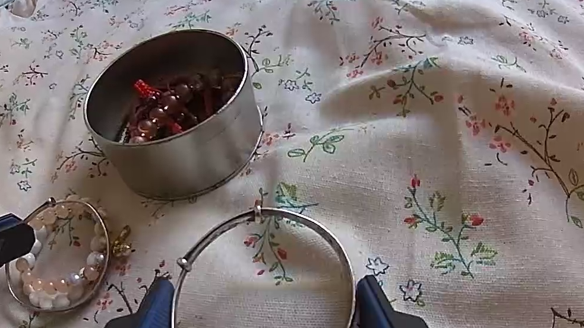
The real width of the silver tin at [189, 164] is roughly 8.4 cm.
